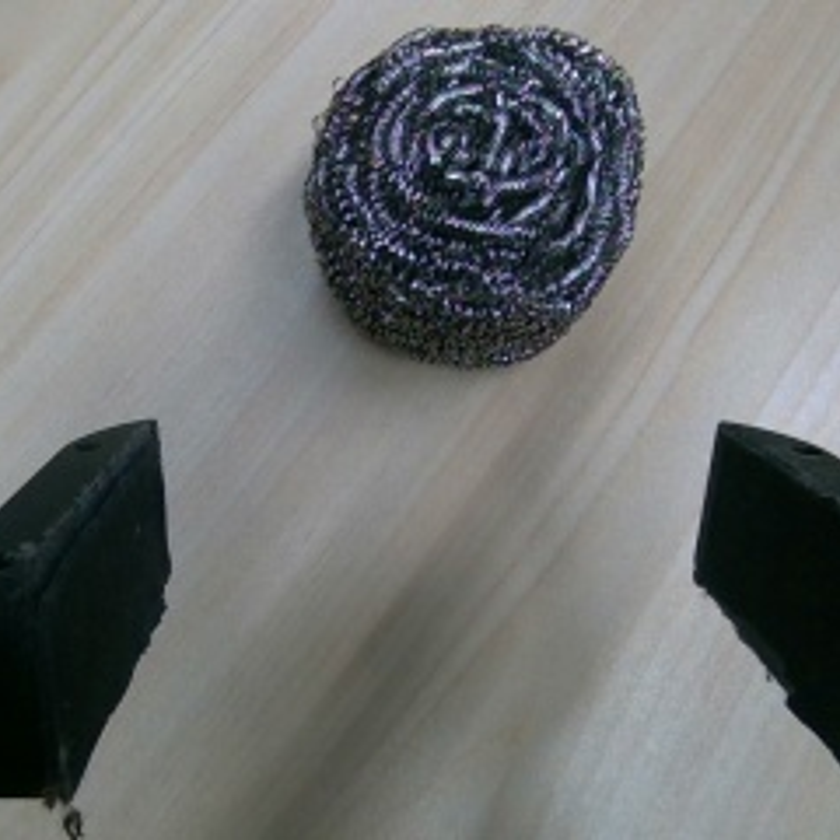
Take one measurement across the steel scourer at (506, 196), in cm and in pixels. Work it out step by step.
True size ≈ 5.4 cm
Opposite edges: (306, 196), (638, 196)
Apparent size = 638 − 306 = 332 px
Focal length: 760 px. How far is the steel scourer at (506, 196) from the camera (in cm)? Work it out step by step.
Depth = focal length × true size ÷ apparent size = 760 × 5.4 ÷ 332 = 12.4 cm
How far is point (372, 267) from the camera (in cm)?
12.3
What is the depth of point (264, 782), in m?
0.134
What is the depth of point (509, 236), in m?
0.117
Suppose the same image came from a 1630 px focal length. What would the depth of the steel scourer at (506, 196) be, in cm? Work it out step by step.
Depth = focal length × true size ÷ apparent size = 1630 × 5.4 ÷ 332 = 26.5 cm
